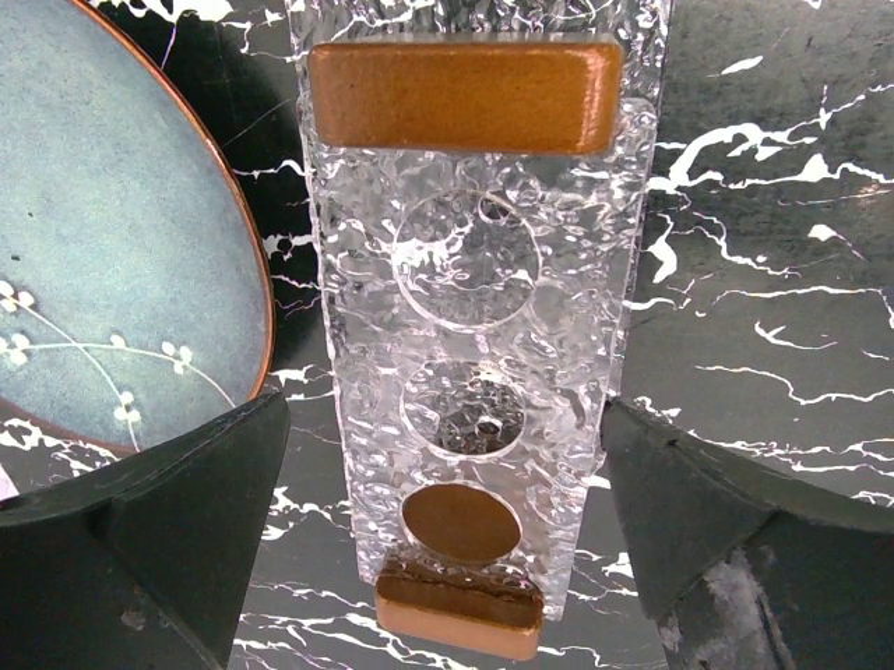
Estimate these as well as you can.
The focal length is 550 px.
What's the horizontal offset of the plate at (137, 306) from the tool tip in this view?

left: 5.5 inches

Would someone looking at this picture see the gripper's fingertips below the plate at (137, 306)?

yes

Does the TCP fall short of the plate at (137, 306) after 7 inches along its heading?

no

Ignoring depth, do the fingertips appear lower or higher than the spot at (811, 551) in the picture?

higher

